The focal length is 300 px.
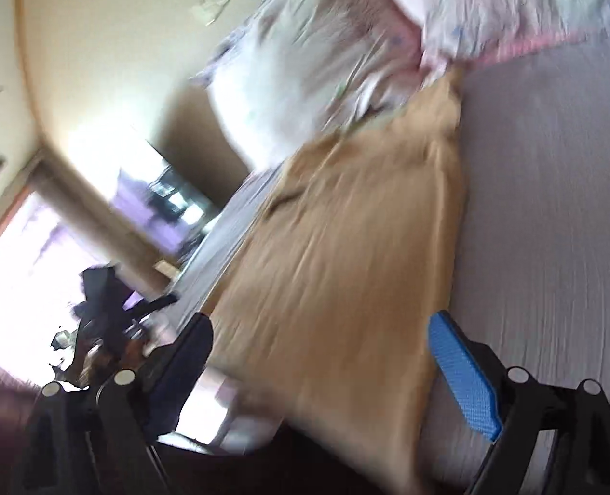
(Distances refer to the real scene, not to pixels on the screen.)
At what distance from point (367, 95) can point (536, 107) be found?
0.287 metres

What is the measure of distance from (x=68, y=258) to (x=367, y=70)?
363.8cm

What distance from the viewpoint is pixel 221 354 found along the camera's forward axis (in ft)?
1.082

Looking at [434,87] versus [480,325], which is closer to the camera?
[480,325]

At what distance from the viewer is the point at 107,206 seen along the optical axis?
259.4 cm

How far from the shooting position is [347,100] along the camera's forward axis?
18.15 inches

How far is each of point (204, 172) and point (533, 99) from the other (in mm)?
1189

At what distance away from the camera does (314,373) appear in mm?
217

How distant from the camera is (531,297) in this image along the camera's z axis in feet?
0.438

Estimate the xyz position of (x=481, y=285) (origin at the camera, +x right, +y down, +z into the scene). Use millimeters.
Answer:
(113, 26, 166)

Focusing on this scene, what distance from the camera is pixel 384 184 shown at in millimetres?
315

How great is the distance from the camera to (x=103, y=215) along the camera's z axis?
2.642 m

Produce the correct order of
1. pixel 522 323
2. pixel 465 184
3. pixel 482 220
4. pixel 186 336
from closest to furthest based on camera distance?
1. pixel 186 336
2. pixel 522 323
3. pixel 482 220
4. pixel 465 184

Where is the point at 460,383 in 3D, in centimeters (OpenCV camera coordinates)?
(4.9, 4.4, 7.9)

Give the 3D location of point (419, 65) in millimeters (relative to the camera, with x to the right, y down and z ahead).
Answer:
(180, -291, 382)

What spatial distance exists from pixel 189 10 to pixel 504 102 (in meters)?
0.793

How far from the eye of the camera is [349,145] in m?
0.468

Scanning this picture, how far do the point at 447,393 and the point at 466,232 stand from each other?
0.121m

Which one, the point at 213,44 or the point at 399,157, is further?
the point at 213,44

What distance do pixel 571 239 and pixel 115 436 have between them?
9.02 inches

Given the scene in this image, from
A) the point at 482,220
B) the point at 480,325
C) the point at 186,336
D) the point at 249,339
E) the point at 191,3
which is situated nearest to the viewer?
the point at 186,336

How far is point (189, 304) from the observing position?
0.546m

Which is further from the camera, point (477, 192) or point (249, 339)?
point (249, 339)
